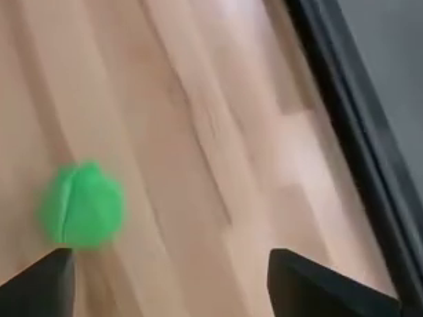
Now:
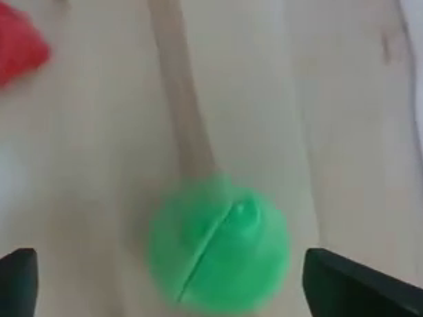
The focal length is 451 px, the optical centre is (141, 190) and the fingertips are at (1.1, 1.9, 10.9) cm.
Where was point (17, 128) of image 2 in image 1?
out of view
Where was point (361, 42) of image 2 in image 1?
[156, 93]
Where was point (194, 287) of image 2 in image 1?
[68, 231]
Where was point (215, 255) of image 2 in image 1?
[80, 206]
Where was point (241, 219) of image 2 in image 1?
[86, 173]
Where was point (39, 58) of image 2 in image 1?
out of view
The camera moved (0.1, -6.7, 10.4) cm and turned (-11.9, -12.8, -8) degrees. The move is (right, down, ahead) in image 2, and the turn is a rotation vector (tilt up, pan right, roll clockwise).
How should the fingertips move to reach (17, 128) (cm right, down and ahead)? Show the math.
Same point in image 1: out of view, so can't triangulate
Depth ≈ 17.6 cm
Right of the camera = (x - centre x) · depth / focal length = (17 - 141) · 17.6 / 451 = -4.8 cm
Down from the camera = (y - centre y) · depth / focal length = (128 - 190) · 17.6 / 451 = -2.4 cm
From the fingertips = (right, down, depth) - fingertips = (-4.8, -2.4, 17.6) - (1.1, 1.9, 10.9) = (-5.9, -4.3, 6.7) cm
Between the fingers? no
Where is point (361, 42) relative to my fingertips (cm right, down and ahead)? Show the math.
Same point in image 1: (156, 93)
Lens distortion: small
Corrected for the turn = (156, 93) rotated by (11.9, 12.8, 8) degrees = (286, -6)
Shift in x = 286 - 361 = -75 px
Pixels from centre = 286 - 141 = 145 px
Depth = (focal length · move right - pixels from centre · move ahead) / shift = (451 · 0.1 - 145 · 10.4) / (-75) = (45.1 - 1508) / (-75) = -1462.9 / (-75) = 19.5 cm
Right of the camera = (x - centre x) · depth / focal length = (361 - 141) · 19.5 / 451 = 9.5 cm
Down from the camera = (y - centre y) · depth / focal length = (42 - 190) · 19.5 / 451 = -6.4 cm
From the fingertips = (right, down, depth) - fingertips = (9.5, -6.4, 19.5) - (1.1, 1.9, 10.9) = (8.4, -8.3, 8.6) cm
Between the fingers? no
